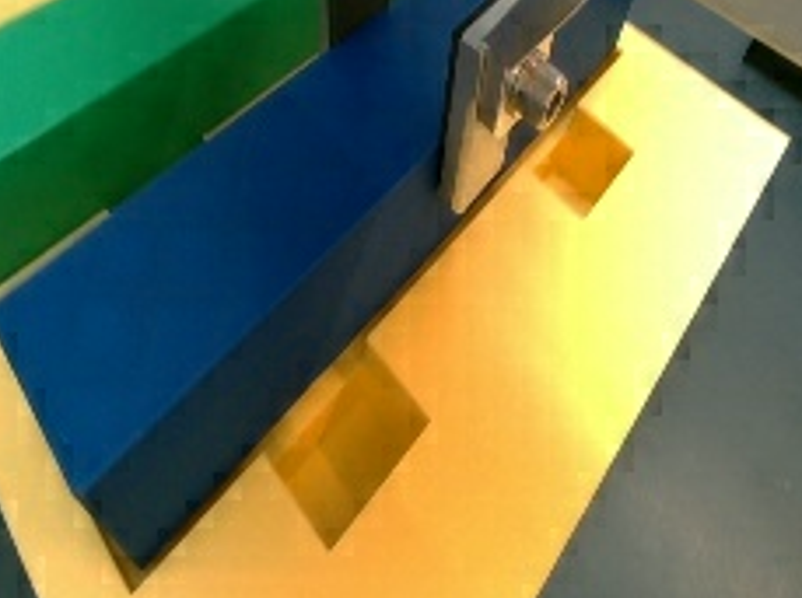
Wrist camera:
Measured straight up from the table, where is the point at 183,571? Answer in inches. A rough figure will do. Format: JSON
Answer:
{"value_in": 2}
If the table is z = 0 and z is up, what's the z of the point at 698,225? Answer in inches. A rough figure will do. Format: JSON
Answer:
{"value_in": 2}
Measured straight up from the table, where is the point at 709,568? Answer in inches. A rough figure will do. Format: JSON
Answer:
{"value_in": 0}
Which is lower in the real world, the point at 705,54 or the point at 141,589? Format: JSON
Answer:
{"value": "point at 705,54"}
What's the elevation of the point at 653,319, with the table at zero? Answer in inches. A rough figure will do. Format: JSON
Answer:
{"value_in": 2}
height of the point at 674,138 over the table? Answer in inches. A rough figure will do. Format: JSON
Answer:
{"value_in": 2}
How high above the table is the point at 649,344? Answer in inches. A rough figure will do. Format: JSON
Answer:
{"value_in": 2}
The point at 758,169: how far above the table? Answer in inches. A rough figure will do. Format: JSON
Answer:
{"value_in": 2}
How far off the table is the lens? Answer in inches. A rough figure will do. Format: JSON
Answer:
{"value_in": 7}
